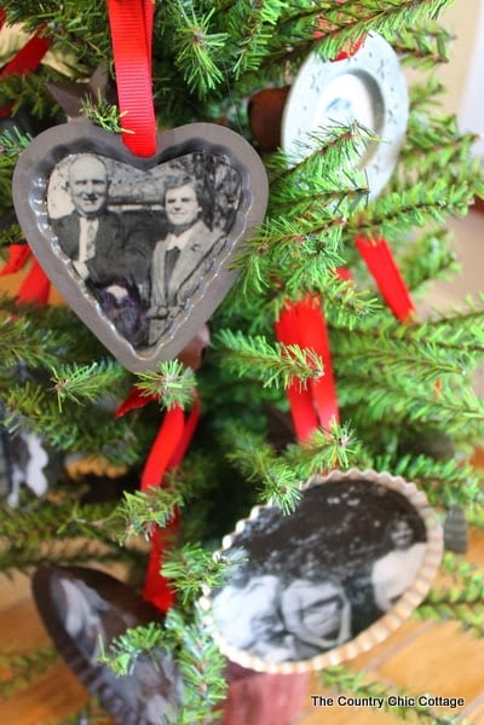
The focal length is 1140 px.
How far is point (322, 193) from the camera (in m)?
0.392
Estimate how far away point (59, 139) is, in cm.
39.5
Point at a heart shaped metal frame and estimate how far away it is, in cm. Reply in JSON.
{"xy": [117, 155], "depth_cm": 40.1}
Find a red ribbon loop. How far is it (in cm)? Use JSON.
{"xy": [154, 476], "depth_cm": 46.6}
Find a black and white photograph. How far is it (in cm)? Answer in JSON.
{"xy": [317, 570], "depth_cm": 47.0}
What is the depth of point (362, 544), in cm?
47.3
